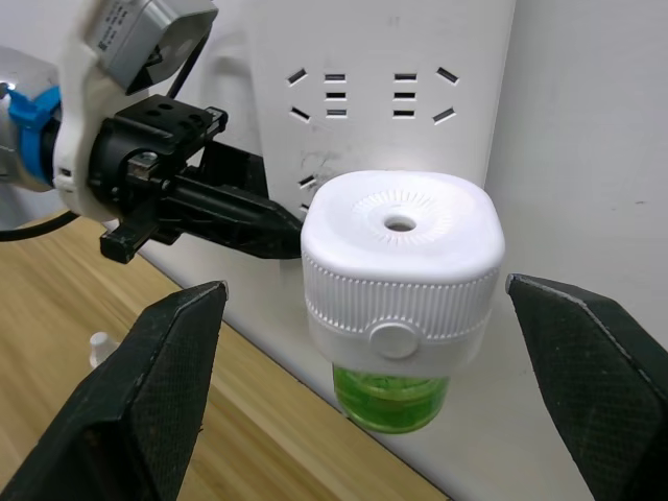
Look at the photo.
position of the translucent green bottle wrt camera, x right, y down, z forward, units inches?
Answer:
(0.7, 2.0, 5.2)
